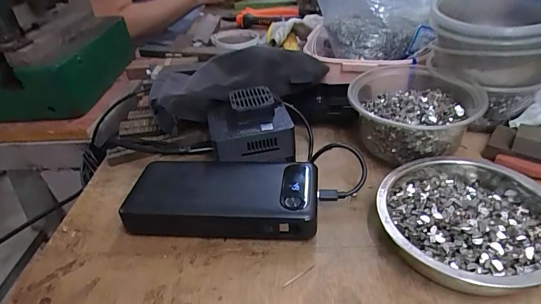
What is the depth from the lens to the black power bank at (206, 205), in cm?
31.9
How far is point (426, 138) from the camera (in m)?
0.334
